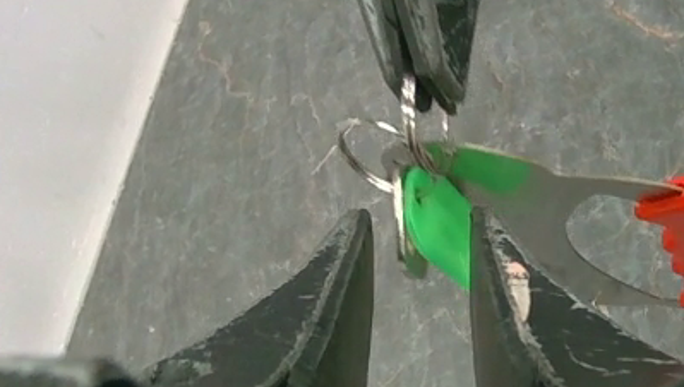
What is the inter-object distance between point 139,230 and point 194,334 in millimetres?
175

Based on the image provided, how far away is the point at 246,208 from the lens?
0.756 metres

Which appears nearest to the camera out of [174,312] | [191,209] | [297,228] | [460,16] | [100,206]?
[460,16]

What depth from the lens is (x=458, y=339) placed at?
0.547m

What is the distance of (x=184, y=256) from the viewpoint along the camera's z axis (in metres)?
0.777

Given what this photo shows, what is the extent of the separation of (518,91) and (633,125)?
0.112 metres

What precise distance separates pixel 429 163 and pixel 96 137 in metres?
0.832

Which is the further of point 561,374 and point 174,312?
point 174,312

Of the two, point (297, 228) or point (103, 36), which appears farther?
point (103, 36)

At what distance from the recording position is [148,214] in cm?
84.6

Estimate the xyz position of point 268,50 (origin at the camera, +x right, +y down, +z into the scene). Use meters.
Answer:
(-0.083, -0.166, 0.862)

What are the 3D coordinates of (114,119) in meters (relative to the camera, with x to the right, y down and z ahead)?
(-0.277, -0.094, 0.945)

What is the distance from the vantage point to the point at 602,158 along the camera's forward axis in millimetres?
538

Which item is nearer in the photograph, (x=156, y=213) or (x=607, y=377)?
(x=607, y=377)

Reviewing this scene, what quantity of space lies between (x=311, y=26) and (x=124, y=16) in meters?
0.286

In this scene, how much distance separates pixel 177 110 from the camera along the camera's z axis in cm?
91.1

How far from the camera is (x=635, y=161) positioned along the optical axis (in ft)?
1.711

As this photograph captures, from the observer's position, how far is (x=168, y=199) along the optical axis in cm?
83.7

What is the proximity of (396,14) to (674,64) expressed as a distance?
1.543 feet

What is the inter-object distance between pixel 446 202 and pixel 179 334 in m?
0.613

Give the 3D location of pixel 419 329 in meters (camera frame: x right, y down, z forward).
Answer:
(0.060, 0.103, 0.571)

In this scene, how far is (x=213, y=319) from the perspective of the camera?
27.95 inches

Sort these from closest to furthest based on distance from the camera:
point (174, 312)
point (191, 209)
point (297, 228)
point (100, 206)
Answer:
point (297, 228) < point (174, 312) < point (191, 209) < point (100, 206)
